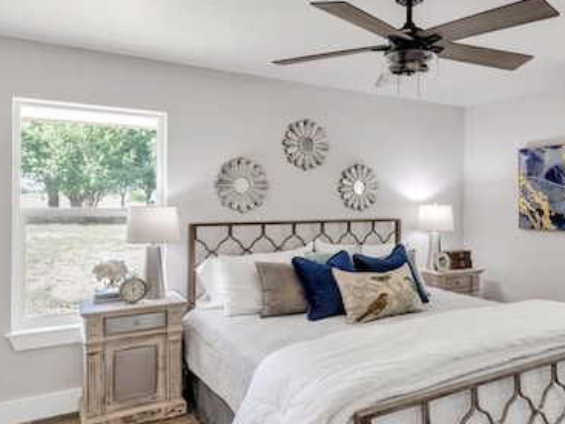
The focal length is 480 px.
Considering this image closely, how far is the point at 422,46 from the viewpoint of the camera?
2.07 m

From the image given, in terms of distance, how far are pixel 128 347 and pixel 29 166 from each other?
1.36 metres

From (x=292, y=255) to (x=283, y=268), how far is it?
0.40 m

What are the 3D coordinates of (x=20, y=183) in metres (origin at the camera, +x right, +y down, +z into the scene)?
(-1.68, -0.19, 3.28)

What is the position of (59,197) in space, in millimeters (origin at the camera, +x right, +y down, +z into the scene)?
(-1495, -103, 3397)

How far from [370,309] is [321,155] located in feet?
5.62

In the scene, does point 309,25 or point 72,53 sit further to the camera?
point 72,53

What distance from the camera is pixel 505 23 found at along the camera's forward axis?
1777mm

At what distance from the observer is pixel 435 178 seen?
483cm

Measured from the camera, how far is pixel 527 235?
430cm

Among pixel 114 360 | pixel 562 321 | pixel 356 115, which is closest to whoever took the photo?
pixel 562 321

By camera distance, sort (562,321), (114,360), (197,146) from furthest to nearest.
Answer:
(197,146) > (114,360) > (562,321)

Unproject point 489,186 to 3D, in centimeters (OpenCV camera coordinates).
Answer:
(212, -26, 471)

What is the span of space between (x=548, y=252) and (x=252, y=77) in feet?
9.90

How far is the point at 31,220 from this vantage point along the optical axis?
332cm

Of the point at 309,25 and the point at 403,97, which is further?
the point at 403,97

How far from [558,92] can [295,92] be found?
91.8 inches

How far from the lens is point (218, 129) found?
149 inches

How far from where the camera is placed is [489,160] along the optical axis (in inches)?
185

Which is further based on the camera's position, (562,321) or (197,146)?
(197,146)

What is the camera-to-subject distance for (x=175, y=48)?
3239 millimetres

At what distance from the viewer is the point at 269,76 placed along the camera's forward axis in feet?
12.8

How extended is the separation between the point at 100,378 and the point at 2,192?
1.31 meters
